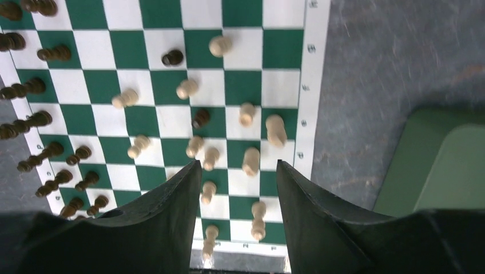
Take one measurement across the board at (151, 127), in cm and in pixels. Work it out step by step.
Real size ~ 31.3 cm
Edge pixels: (38, 127), (315, 127)
Size in the image = 315 - 38 = 277 px
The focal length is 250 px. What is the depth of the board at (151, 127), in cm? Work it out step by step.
Distance = focal length * real size / size in the image = 250 * 31.3 / 277 = 28.2 cm
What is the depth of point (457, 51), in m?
0.218
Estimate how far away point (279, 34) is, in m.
0.224
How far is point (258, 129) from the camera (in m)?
0.261
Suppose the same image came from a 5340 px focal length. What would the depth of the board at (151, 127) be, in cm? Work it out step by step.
Distance = focal length * real size / size in the image = 5340 * 31.3 / 277 = 603.4 cm
